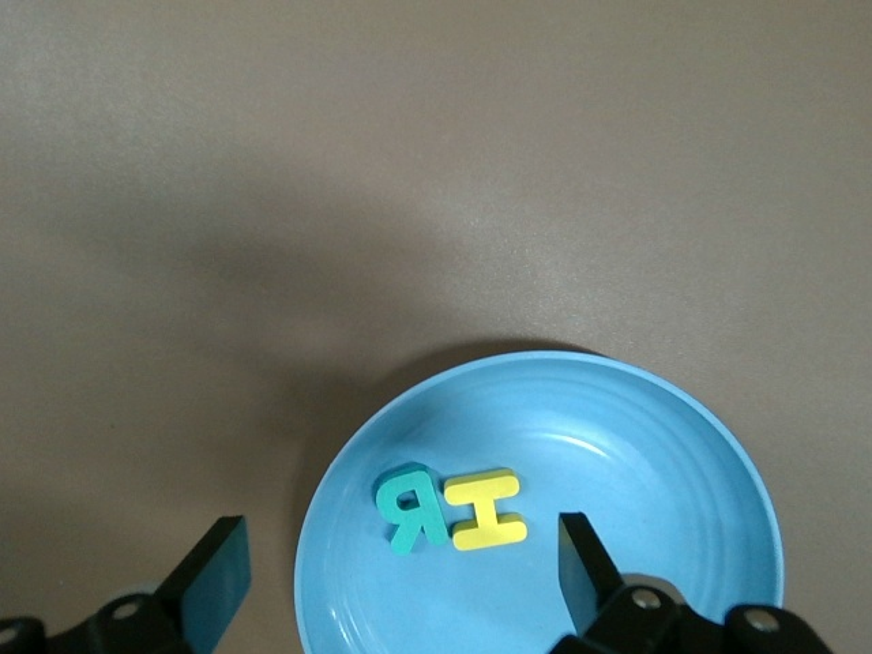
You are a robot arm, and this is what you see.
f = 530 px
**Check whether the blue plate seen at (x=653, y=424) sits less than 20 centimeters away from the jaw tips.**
Yep

